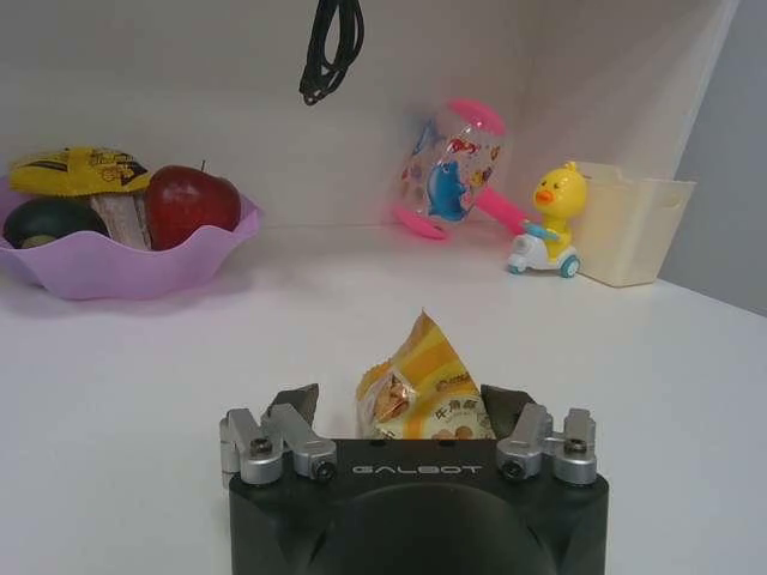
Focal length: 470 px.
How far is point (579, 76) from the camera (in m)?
0.618
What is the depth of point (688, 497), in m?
0.219
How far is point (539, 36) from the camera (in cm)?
65.7
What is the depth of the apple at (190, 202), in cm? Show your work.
True size ≈ 7.3 cm
Edges: (145, 212), (237, 192)
Size in pixels = √((237 − 145)² + (212 − 192)²) = 94 px
Depth = focal length × true size ÷ size in pixels = 470 × 7.3 ÷ 94 = 36.5 cm
